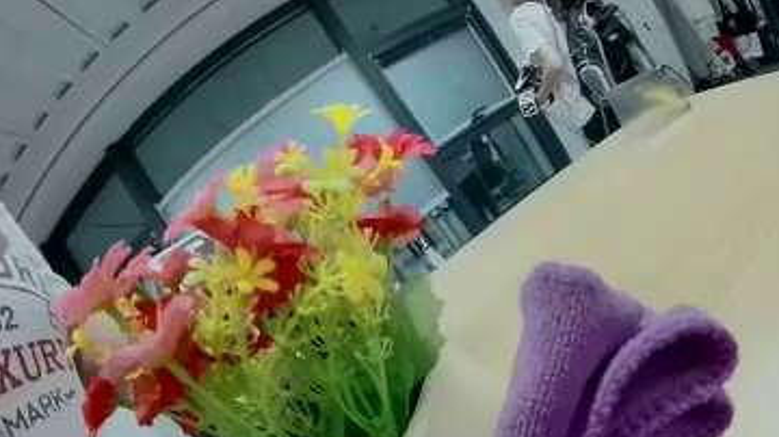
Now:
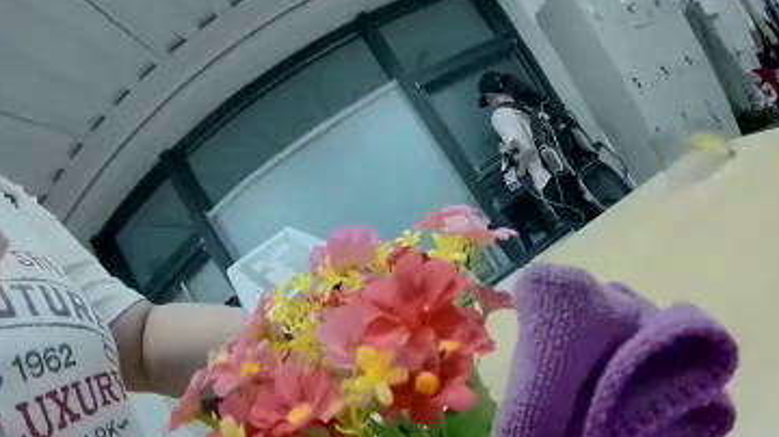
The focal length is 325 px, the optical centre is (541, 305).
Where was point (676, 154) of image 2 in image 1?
[632, 112]
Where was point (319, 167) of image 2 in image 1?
[269, 148]
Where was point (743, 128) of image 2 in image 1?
[700, 90]
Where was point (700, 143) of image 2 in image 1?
[656, 98]
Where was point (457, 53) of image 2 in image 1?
[410, 23]
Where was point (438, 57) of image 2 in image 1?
[390, 28]
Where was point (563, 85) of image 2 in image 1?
[520, 53]
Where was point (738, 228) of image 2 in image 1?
[694, 170]
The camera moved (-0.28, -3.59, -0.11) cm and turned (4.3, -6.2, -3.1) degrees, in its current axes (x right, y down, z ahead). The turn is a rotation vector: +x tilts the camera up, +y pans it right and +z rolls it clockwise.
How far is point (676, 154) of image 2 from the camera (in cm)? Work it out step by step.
Same point in image 1: (632, 112)
Lens distortion: too large to triangulate
Depth ≈ 58.3 cm
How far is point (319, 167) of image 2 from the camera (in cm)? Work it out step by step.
Same point in image 1: (269, 148)
Lens distortion: too large to triangulate
Depth ≈ 201.3 cm
